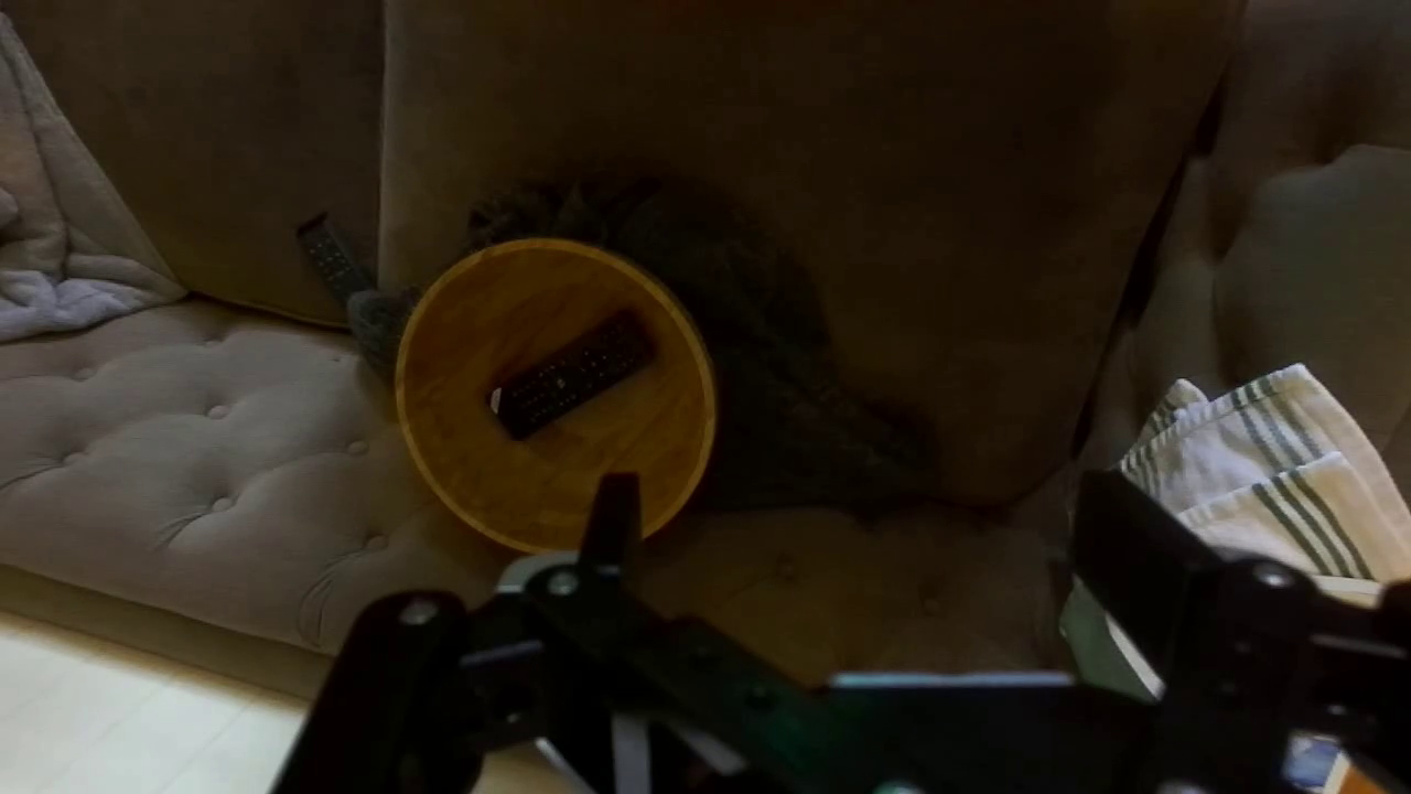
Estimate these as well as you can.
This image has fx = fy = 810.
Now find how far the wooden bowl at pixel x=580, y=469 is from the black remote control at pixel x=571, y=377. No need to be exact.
9cm

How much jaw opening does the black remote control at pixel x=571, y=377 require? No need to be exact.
6cm

